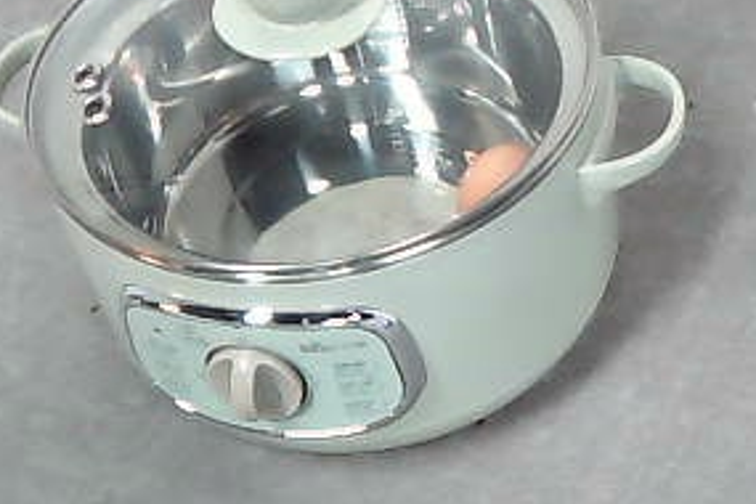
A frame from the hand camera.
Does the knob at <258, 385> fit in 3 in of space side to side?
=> yes
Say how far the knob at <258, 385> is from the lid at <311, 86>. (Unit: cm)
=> I get 18.9 cm.
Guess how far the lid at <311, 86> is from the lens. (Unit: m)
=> About 0.588 m.
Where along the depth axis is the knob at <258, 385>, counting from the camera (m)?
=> It's about 0.473 m away.
